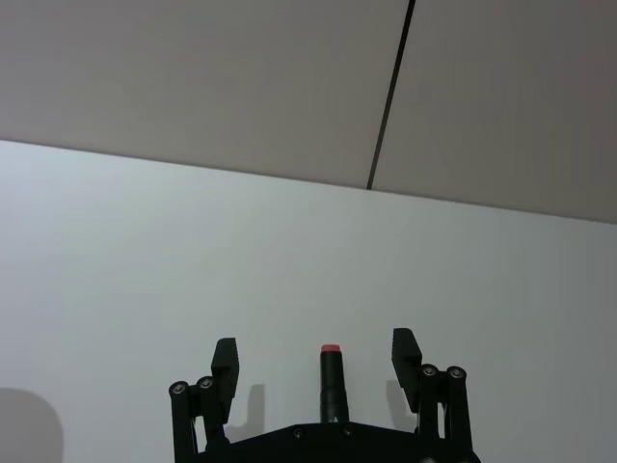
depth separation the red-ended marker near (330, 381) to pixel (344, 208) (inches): 5
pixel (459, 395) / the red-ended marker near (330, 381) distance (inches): 4
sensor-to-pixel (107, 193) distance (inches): 14
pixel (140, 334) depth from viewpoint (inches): 10
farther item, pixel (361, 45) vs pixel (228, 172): pixel (228, 172)
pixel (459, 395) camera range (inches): 5
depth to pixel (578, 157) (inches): 12
